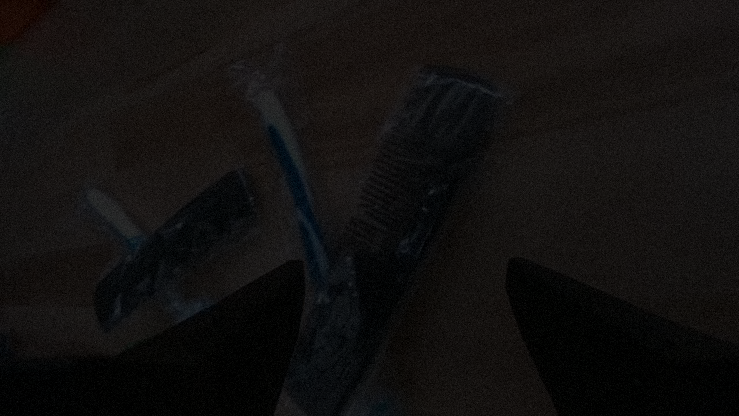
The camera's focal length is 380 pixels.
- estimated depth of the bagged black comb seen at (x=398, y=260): 128 mm
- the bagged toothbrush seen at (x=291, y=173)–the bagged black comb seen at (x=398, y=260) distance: 61 mm
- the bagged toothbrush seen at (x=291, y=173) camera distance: 157 mm
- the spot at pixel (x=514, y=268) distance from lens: 102 mm
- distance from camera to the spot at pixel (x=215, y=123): 192 mm
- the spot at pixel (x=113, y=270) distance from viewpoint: 214 mm
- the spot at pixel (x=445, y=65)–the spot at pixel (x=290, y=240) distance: 99 mm
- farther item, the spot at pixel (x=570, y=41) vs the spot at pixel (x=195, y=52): the spot at pixel (x=195, y=52)
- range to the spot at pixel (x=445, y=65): 127 mm
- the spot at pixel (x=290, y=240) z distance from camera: 169 mm
